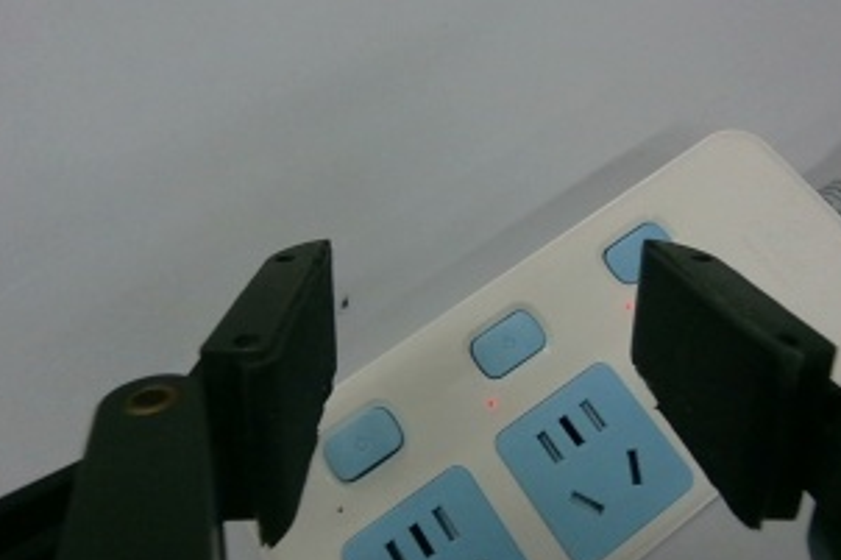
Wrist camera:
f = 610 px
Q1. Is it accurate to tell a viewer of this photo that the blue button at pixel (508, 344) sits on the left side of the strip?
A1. Yes.

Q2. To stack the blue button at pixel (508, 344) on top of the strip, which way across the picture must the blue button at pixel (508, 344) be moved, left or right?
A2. Right.

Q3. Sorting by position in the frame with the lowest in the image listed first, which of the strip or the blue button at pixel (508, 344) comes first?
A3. The blue button.

